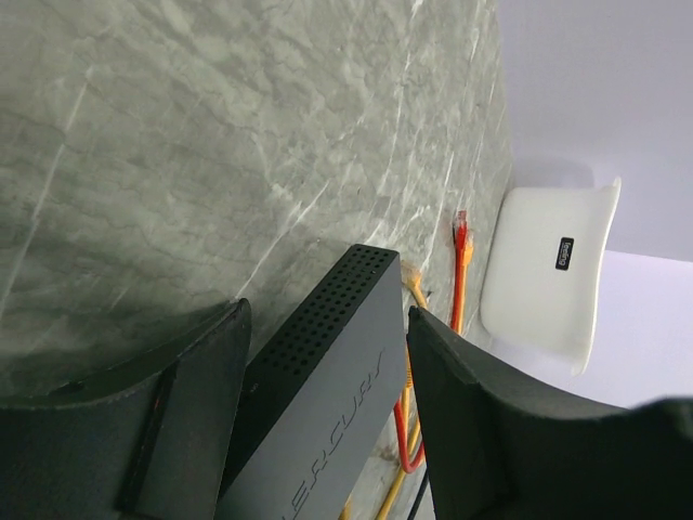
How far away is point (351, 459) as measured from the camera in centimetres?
19.2

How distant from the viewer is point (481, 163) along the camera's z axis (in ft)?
1.522

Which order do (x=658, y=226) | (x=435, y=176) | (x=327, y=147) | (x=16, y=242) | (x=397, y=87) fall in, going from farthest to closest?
1. (x=658, y=226)
2. (x=435, y=176)
3. (x=397, y=87)
4. (x=327, y=147)
5. (x=16, y=242)

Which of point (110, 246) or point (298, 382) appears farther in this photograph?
point (298, 382)

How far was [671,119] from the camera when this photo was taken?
486 millimetres

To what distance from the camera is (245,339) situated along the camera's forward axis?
0.141m

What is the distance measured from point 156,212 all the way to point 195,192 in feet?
0.048

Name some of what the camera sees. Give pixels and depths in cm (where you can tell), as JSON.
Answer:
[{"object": "red cable", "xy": [459, 286]}, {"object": "switch", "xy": [326, 401], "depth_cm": 16.3}]

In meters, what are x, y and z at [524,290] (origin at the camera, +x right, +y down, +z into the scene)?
(0.247, 0.039, 0.582)

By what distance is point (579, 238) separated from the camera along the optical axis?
1.826ft

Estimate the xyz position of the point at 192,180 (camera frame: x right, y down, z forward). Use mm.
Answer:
(-45, -24, 124)

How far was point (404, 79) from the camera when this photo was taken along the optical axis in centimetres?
24.5

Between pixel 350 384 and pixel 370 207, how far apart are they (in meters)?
0.100

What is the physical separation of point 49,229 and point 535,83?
538 millimetres

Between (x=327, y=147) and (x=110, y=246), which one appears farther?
(x=327, y=147)

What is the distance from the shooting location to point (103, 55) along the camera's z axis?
9.5 centimetres

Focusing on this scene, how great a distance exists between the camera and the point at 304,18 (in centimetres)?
15.6

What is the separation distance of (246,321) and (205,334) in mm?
34
